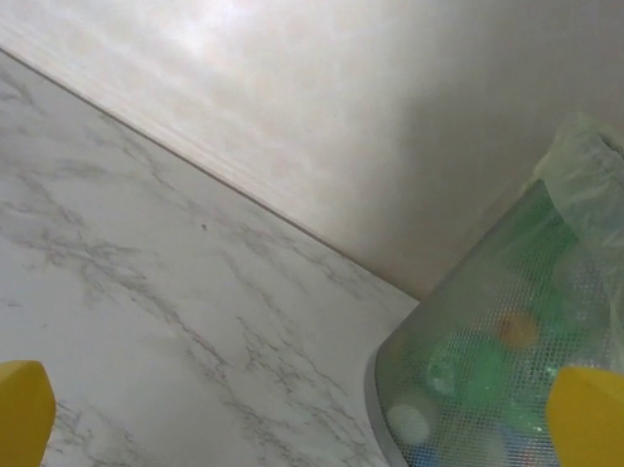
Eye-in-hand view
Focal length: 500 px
For this image, determine the depth of the point at (40, 385). Round it. 9 cm.
How much distance separates the camera from the point at (257, 11)? Round it. 48 cm.
Can you tell if the bin seen at (523, 365) is closer to the camera than the wall seen at (272, 62)? (Y/N) Y.
Can you tell me whether the point at (614, 419) or the point at (371, 101) is closer to the camera? The point at (614, 419).
Please tell me the depth of the point at (450, 105) as seen from the camera. Round it. 51 cm.
What distance separates the point at (385, 27) from the camera? Round it. 47 cm.
What depth would a depth sensor at the camera report for the point at (245, 387)? Round it. 39 cm.
What's the as-the-crow-flies distance from the bin seen at (523, 365) to the wall seen at (272, 62)? Round it. 36 cm.
